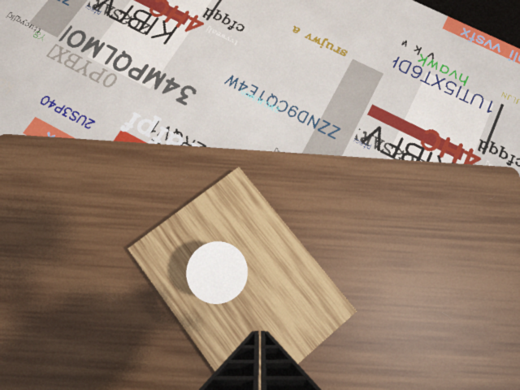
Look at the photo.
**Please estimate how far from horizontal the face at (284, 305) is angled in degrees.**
0 degrees

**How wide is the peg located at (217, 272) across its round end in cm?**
4.3 centimetres

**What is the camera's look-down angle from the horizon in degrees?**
76 degrees

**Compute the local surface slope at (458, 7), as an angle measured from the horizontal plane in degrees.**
90 degrees

